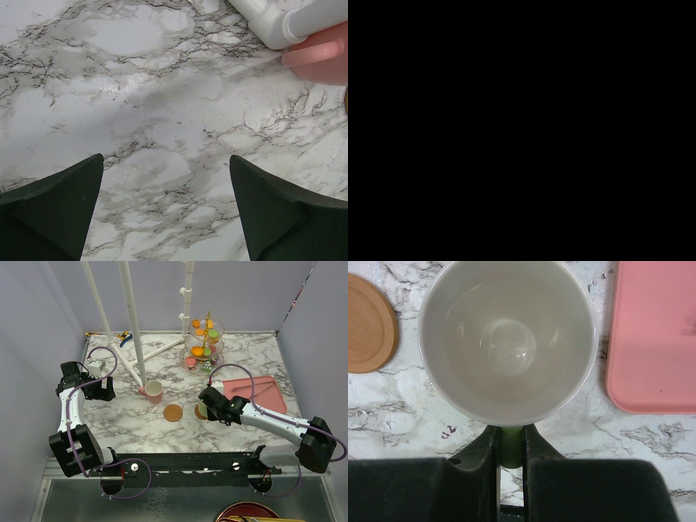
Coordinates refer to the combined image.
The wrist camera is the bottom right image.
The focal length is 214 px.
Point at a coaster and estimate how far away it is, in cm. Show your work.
Position in the image: (367, 323)
Opposite edges: (373, 285), (373, 370)
Size in the image = 370 - 285 = 85 px
Actual size ≈ 7.8 cm
Distance = focal length * actual size / size in the image = 214 * 7.8 / 85 = 19.6 cm
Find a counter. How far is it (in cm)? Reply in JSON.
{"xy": [391, 413], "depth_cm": 22.8}
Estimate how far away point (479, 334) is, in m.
0.130
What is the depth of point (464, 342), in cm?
11.9
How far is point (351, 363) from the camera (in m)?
0.207
